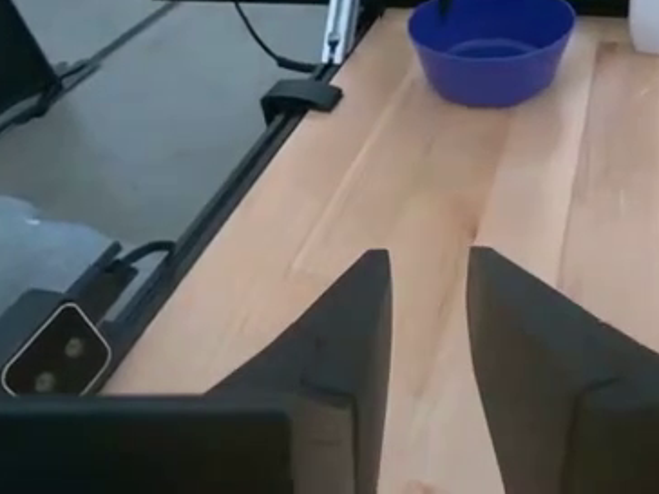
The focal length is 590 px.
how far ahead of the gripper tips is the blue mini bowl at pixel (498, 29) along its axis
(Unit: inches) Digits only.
14.8
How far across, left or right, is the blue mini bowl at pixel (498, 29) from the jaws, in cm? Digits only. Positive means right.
8.4
